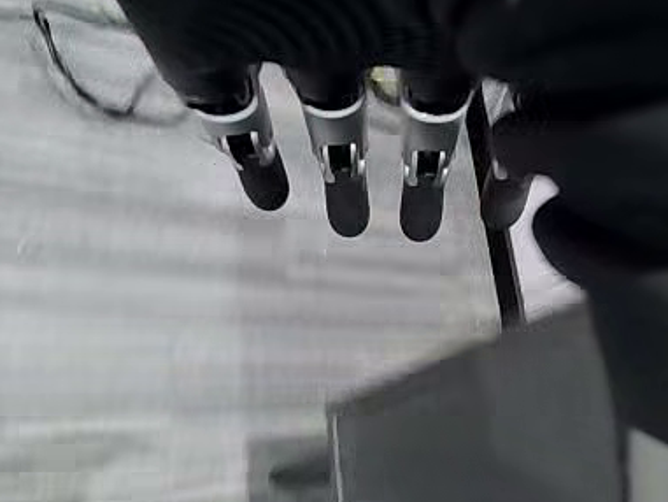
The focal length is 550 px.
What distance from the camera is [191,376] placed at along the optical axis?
63.3 cm

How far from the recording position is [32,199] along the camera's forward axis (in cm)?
64.5

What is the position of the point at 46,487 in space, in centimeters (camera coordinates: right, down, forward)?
(-27.4, 22.8, 53.6)

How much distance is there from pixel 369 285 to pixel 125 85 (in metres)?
0.40

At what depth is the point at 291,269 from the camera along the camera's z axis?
74.5cm

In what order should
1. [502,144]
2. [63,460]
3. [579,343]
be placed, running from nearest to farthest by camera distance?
[502,144] → [579,343] → [63,460]

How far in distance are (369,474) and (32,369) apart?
1.163 feet

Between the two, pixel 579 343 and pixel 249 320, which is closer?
pixel 579 343

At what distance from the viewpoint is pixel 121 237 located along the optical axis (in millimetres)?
667

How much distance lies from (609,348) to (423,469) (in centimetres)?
37.0

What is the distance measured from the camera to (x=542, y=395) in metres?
0.31

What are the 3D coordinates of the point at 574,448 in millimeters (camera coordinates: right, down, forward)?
(133, 110, 282)

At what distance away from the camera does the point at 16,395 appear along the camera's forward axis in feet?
1.83

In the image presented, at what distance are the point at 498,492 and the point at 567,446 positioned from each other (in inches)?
2.58

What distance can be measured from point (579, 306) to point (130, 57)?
0.67 meters

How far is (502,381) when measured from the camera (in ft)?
1.11

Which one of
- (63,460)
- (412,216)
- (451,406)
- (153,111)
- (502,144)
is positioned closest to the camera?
(502,144)

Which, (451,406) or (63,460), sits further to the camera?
(63,460)

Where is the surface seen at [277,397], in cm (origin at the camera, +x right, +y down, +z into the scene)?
(-7.0, 18.2, 66.6)

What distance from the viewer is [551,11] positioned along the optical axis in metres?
0.05

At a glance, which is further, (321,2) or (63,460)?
(63,460)

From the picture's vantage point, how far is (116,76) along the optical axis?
2.461 ft

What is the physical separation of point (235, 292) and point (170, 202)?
0.443ft
